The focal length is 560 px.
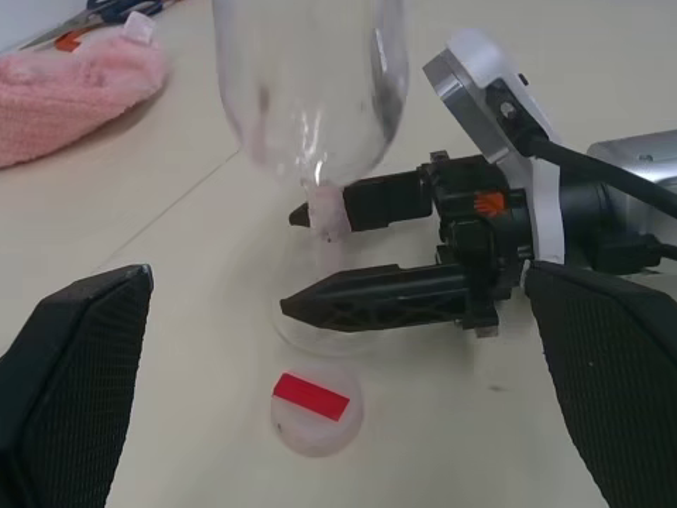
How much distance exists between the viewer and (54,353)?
2.53 inches

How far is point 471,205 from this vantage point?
0.221 metres

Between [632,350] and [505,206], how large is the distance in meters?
0.149

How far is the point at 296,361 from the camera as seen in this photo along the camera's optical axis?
0.834 ft

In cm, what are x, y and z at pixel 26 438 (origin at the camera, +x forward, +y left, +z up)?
(5.7, 3.3, -2.0)

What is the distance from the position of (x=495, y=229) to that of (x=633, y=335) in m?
0.145

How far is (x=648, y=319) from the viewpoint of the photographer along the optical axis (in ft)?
0.245

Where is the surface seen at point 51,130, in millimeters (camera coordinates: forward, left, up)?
(371, 203, 87)

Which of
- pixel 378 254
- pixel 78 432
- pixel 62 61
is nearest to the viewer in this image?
pixel 78 432

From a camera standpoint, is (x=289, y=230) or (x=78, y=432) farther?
(x=289, y=230)

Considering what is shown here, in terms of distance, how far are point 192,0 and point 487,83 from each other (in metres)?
0.548

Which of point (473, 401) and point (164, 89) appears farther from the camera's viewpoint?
point (164, 89)

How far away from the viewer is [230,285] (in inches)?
11.43

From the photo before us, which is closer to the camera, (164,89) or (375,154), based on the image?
(375,154)

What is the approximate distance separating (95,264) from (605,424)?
289 mm

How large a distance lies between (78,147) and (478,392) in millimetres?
335

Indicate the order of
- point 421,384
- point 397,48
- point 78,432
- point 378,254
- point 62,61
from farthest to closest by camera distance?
point 62,61, point 378,254, point 421,384, point 397,48, point 78,432

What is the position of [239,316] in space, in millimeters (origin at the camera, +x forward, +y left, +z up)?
(275, 50, -31)

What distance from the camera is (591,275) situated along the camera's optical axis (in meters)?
0.092

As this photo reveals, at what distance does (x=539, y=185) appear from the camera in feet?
0.684

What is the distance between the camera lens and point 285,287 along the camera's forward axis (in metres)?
0.287

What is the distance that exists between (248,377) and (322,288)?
6.4cm

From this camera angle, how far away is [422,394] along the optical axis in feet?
0.786
